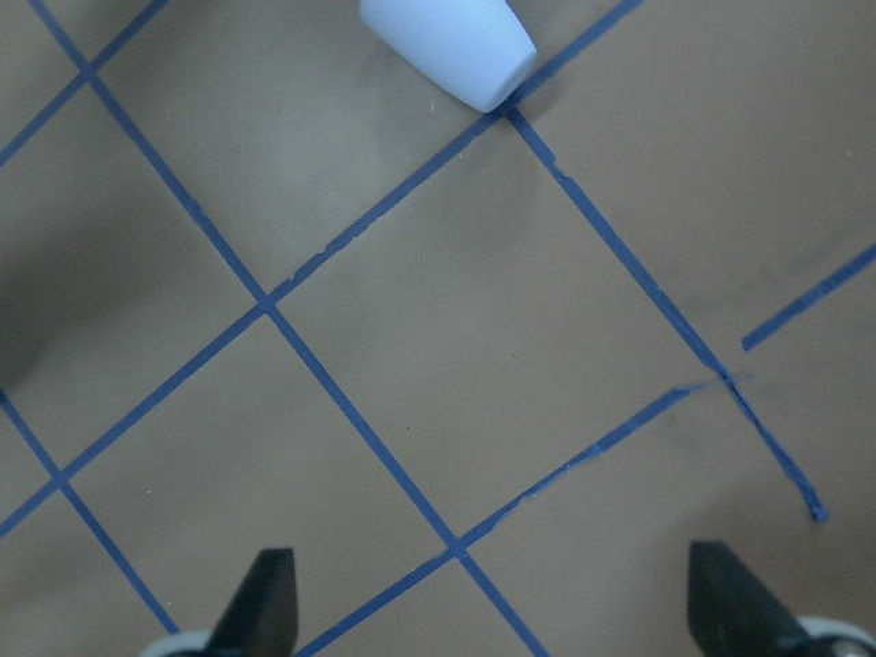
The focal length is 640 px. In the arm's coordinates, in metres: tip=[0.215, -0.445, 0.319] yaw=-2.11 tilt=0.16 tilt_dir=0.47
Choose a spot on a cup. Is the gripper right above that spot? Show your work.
Cup: pixel (445, 41)
Where the gripper would land: (518, 397)
Gap right in the picture ≈ -0.039 m
Gap up in the picture ≈ 0.237 m
Picture right, in the arm's axes = (cos(yaw), sin(yaw)) = (cos(-2.11), sin(-2.11)) = (-0.513, -0.858)
Picture up, in the arm's axes = (-sin(yaw), cos(yaw)) = (0.858, -0.513)
Move = gap right × picture right + gap up × picture up = -0.039 × (-0.513, -0.858) + 0.237 × (0.858, -0.513) = (0.223, -0.088) m
Target = tip + move = (0.215, -0.445) + (0.223, -0.088) = (0.438, -0.533) m
Length of the move = √(0.223² + (-0.088)²) = 0.240 m
Lined up (within 0.02 m)? 0.240 ≥ 0.02, so no
